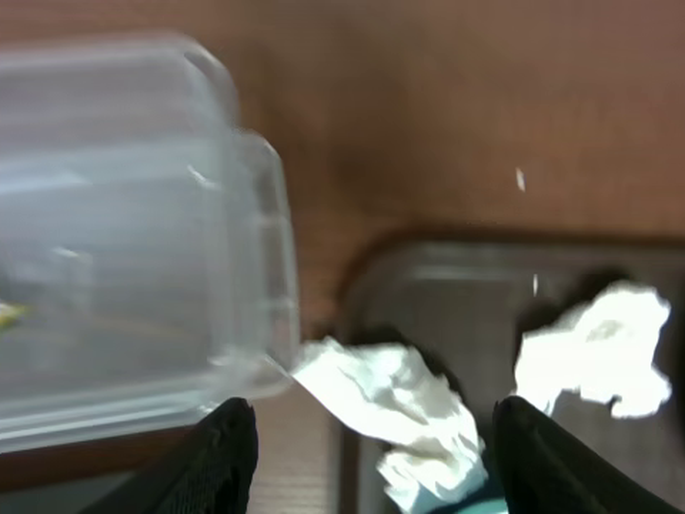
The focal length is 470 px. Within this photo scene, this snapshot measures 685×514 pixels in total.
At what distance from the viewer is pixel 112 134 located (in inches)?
10.57

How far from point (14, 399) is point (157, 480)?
0.238 m

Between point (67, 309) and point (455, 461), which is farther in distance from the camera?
point (67, 309)

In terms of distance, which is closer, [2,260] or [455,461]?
[455,461]

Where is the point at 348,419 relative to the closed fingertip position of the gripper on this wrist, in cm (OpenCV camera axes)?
(-0.2, 4.3, 12.4)

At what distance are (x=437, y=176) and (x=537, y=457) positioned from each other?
0.689 feet

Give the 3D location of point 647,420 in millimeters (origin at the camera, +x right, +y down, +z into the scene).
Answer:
(160, 86, 231)

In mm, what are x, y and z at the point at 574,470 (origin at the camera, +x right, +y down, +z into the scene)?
(31, 29, 61)

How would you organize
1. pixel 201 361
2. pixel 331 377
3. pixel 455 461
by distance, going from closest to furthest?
pixel 455 461 < pixel 331 377 < pixel 201 361

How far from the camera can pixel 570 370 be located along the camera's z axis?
0.708 ft

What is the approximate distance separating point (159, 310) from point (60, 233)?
0.234 ft

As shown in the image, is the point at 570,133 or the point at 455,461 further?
the point at 570,133

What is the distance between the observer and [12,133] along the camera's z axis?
25.3 cm

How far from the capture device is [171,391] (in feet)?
0.796

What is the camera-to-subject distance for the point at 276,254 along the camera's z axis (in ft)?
0.839

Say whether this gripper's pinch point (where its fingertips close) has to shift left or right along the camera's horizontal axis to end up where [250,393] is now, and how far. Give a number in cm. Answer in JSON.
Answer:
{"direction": "left", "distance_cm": 5.2}

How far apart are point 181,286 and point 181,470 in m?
0.201

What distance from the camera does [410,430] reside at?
8.30 inches

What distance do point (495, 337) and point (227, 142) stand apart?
0.166m

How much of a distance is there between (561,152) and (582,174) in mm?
18

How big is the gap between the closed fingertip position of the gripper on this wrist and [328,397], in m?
0.132

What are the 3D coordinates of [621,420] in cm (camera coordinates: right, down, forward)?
(14.6, 8.6, 23.2)

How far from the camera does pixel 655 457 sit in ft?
0.748

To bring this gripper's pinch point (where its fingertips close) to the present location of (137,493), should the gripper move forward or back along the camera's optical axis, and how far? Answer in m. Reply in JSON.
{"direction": "back", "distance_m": 0.035}

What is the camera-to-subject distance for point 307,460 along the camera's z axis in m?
0.238

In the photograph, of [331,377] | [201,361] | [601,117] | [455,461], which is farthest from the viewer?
[601,117]

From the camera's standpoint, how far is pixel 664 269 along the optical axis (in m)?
0.244
